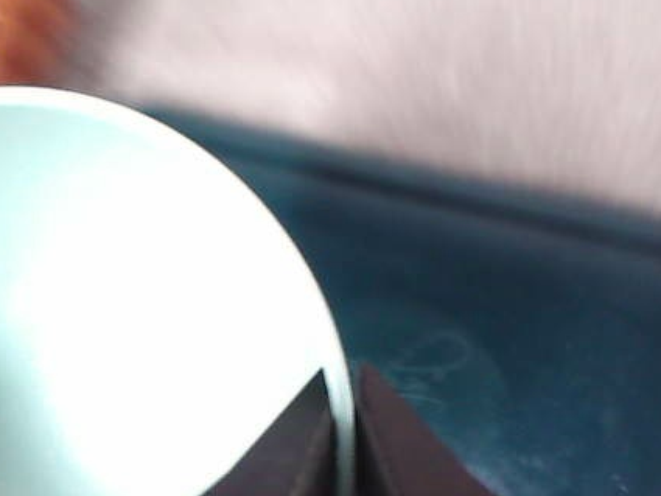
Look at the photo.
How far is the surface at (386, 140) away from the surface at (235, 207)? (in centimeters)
Roughly 16.3 centimetres.
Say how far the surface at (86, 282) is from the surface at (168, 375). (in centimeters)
Roughly 2.9 centimetres.
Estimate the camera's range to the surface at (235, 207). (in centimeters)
Roughly 10.5 centimetres.
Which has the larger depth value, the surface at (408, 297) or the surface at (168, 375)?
The surface at (408, 297).
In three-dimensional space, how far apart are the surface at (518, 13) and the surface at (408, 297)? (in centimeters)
Roughly 11.3 centimetres.
